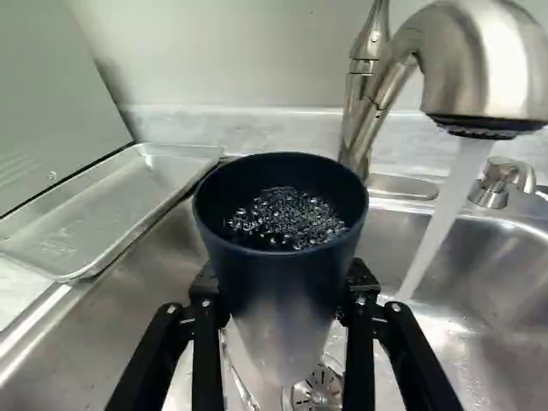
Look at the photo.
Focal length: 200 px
(1) Is there a sink in view?
Solution: Yes
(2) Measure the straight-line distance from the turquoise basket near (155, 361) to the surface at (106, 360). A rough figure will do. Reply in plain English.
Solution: I don't see a turquoise basket.
